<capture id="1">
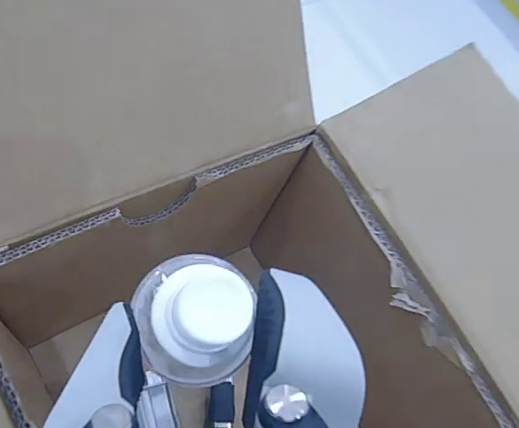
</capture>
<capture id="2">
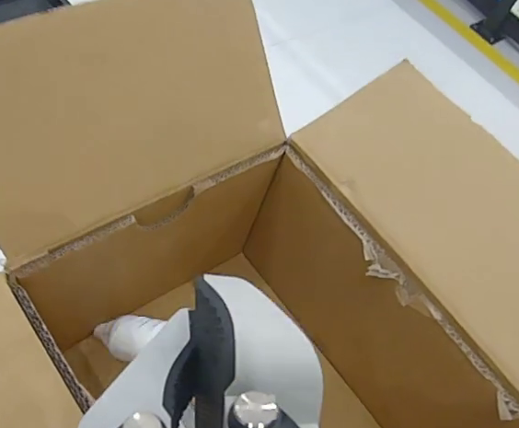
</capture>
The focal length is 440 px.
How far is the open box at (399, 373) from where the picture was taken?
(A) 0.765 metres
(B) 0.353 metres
B
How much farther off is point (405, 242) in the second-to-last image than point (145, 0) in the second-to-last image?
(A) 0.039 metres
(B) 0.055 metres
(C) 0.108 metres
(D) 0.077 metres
B
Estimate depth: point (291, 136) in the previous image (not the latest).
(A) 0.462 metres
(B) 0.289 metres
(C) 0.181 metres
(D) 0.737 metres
B
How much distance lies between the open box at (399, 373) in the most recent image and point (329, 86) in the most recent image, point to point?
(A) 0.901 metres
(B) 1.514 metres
B
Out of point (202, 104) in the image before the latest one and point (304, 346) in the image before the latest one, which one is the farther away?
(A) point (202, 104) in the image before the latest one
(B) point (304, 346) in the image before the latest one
A
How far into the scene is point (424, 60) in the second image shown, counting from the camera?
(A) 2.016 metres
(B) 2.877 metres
A
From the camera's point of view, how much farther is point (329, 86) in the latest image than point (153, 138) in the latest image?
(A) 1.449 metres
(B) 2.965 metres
A
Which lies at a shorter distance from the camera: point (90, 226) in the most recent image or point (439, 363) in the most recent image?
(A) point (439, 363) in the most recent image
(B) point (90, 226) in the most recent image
B
